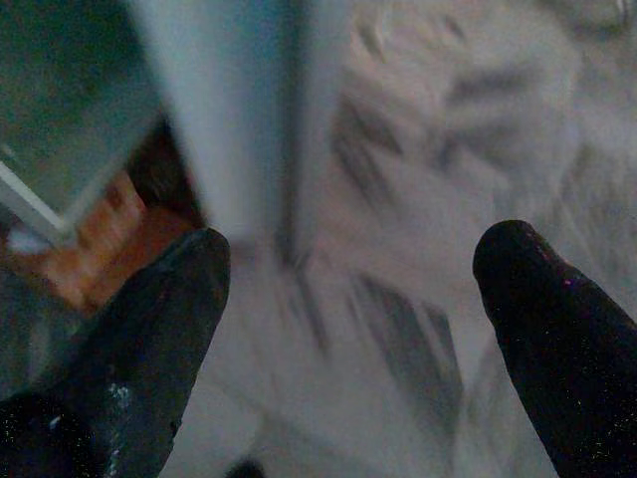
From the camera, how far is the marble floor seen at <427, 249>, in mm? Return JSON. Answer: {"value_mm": 870}
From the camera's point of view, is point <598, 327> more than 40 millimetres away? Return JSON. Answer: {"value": true}
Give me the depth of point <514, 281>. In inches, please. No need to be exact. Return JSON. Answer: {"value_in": 3}
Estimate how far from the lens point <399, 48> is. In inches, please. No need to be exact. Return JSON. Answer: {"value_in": 45}
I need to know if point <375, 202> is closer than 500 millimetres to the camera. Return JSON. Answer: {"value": false}
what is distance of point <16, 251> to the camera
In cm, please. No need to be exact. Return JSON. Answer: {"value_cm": 58}
